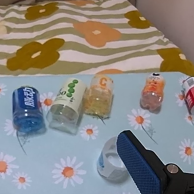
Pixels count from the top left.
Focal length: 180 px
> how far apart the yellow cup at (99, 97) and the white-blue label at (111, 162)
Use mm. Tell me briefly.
My estimate is 151 millimeters.
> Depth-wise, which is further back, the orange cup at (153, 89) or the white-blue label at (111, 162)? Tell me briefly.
The orange cup sits farther back.
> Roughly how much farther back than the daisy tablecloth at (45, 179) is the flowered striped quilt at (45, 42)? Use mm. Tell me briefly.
Close to 574 millimeters.
